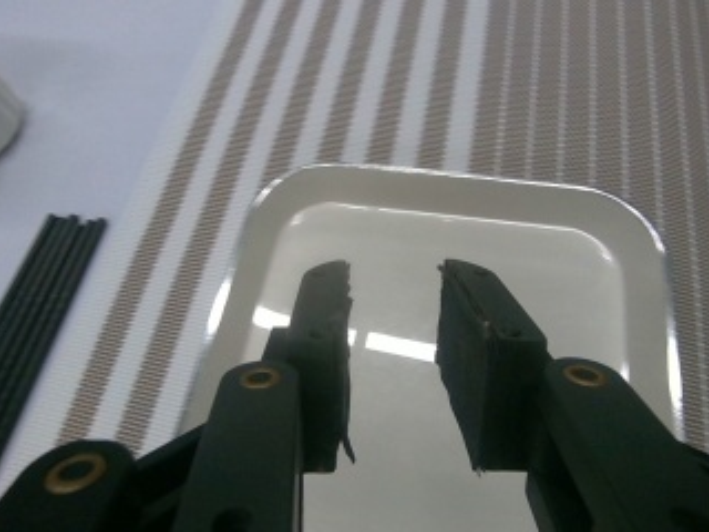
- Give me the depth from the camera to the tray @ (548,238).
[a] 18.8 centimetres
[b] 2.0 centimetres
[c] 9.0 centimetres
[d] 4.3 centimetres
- [a]
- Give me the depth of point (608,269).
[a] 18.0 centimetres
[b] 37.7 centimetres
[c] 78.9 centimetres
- [a]
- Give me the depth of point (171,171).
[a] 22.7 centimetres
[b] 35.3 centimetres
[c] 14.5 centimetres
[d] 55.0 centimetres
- [a]
